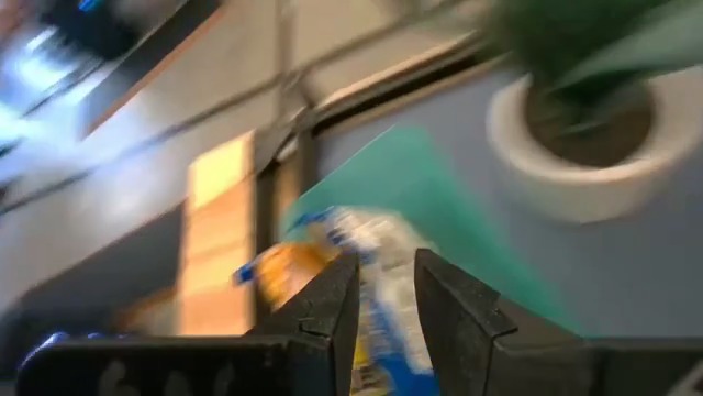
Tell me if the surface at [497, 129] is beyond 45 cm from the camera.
No

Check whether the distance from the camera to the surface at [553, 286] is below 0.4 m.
Yes

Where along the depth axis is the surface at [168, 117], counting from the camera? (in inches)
The depth is 90.3 in.

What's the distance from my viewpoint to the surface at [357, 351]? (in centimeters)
Maybe 18.0 cm.

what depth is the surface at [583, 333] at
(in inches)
I'd say 8.8 in.

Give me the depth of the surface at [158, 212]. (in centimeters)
Roughly 198.8 cm.

